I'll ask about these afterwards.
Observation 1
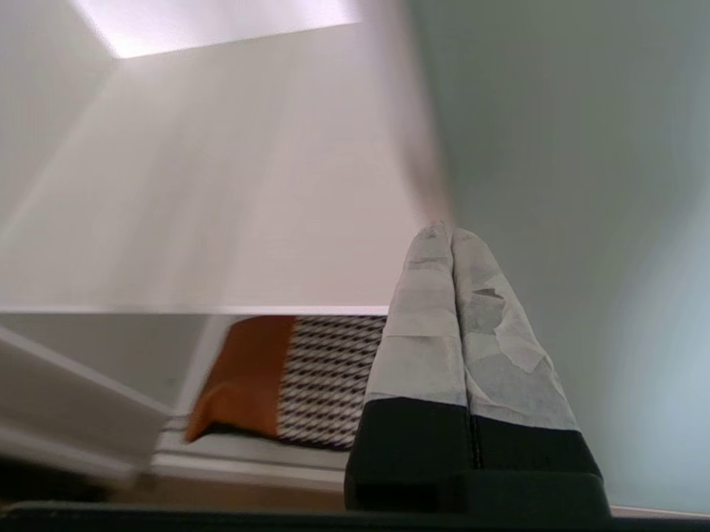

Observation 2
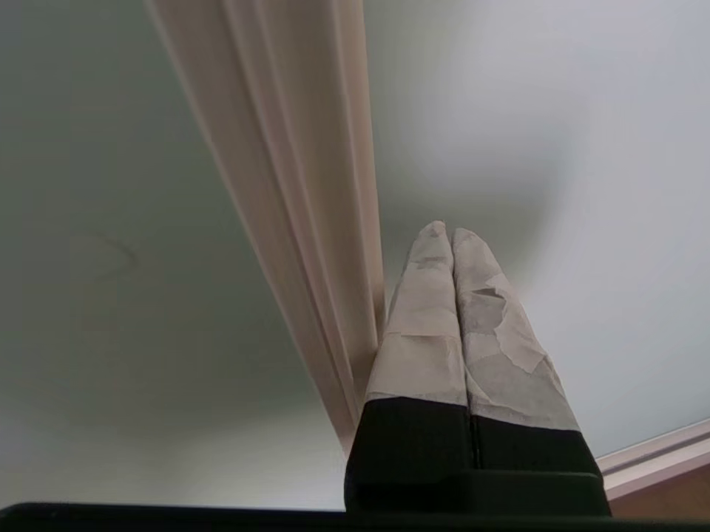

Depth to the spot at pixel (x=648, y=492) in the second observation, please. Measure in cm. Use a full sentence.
From the lens, the spot at pixel (x=648, y=492) in the second observation is about 70.0cm away.
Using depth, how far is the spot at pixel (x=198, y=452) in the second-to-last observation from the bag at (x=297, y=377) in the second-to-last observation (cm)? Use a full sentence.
The bag at (x=297, y=377) in the second-to-last observation lies at a distance from the spot at pixel (x=198, y=452) in the second-to-last observation of about 29.6cm.
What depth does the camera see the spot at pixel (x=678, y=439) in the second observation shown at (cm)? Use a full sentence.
The distance between the lens and the spot at pixel (x=678, y=439) in the second observation shown is 68.1cm.
